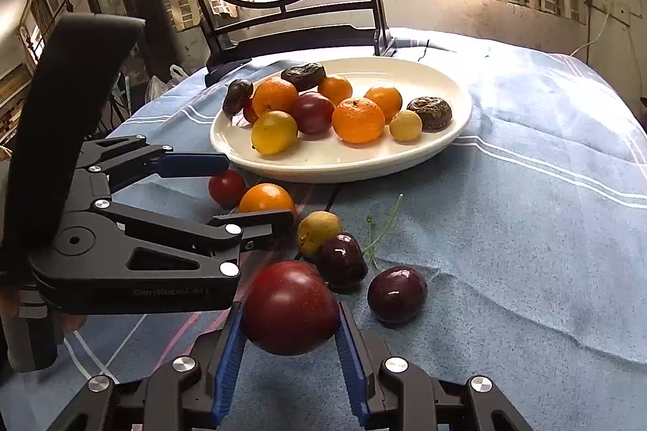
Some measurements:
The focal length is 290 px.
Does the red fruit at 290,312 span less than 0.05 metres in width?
yep
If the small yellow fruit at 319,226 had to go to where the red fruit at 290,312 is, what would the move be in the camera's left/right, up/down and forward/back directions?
left 0.016 metres, down 0.032 metres, back 0.062 metres
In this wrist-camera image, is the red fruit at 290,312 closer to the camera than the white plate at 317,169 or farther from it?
closer
